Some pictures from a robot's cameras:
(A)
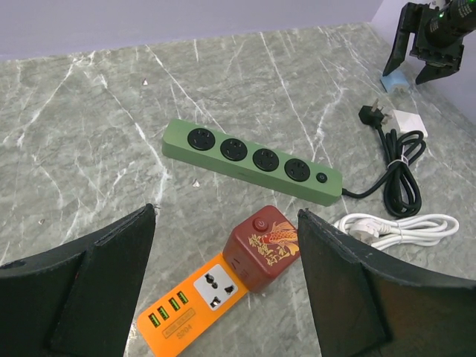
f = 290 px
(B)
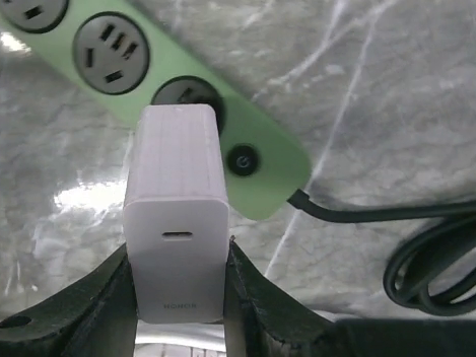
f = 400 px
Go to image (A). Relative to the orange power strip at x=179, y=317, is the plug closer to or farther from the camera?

Farther.

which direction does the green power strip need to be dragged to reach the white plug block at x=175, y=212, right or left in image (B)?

Left.

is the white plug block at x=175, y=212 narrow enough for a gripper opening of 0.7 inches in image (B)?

No.

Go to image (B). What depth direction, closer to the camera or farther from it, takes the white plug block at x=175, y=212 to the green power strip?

Farther.

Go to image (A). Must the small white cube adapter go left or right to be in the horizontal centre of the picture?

Left.

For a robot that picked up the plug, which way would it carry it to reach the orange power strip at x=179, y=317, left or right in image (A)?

Left.

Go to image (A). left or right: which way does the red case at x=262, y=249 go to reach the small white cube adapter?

Right.

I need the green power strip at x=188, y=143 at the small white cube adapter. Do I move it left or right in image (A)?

Right.

